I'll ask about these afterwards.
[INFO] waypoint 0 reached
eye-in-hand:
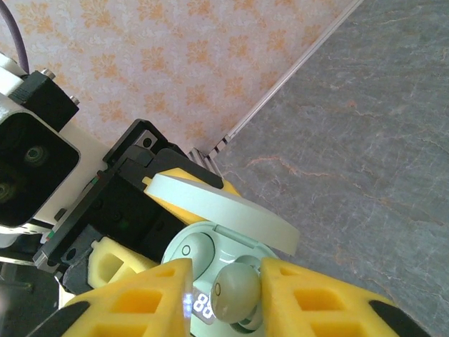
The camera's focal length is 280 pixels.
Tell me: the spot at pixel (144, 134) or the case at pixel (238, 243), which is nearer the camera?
The case at pixel (238, 243).
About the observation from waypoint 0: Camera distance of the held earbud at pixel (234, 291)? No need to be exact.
86 millimetres.
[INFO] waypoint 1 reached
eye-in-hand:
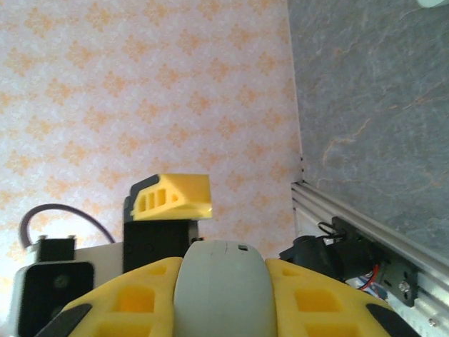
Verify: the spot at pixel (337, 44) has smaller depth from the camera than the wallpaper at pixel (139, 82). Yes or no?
Yes.
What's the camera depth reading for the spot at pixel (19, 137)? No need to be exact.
630 millimetres.
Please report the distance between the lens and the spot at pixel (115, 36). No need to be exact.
624 millimetres.
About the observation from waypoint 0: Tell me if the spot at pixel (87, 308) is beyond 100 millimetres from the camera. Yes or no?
No.
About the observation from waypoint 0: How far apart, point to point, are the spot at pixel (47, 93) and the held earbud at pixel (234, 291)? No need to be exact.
107 millimetres.
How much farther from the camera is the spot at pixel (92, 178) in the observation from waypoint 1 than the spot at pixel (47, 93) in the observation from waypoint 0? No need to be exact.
562 millimetres.
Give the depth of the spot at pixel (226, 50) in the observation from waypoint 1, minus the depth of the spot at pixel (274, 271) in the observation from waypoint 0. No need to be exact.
596 millimetres.
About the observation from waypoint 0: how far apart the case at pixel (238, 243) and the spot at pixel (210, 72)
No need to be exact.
576 millimetres.
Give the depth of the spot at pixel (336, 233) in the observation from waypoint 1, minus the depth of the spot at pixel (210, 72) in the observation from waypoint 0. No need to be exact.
-89 millimetres.
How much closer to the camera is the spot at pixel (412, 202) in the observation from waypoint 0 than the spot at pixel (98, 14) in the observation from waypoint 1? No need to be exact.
257 millimetres.
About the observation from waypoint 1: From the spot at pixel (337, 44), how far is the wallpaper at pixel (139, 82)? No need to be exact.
436 millimetres.
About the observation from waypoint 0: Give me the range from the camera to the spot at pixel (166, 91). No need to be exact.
614 millimetres.
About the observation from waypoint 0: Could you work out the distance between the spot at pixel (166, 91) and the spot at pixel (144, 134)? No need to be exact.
480 millimetres.
